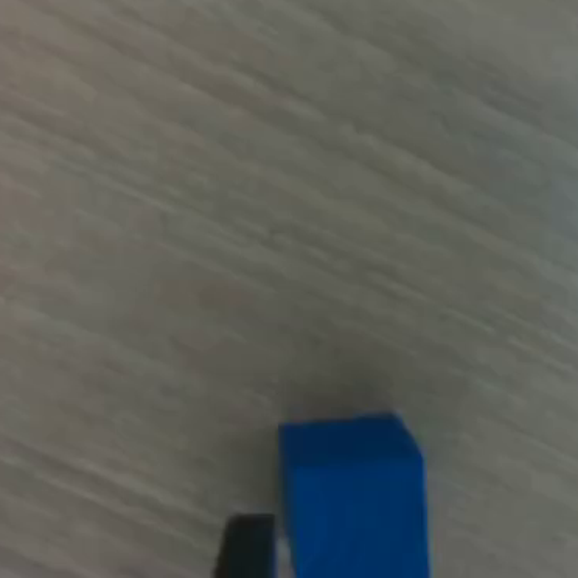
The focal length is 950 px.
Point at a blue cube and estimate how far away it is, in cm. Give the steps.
Location: (355, 473)
Edges: (285, 503), (425, 494)
Apparent span = sqrt((425 - 285)^2 + (503 - 494)^2) = 140 px
True span: about 2.6 cm
Depth = focal length * true span / apparent span = 950 * 2.6 / 140 = 17.6 cm
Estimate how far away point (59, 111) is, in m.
0.18
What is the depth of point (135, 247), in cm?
19.0
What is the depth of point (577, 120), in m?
0.20
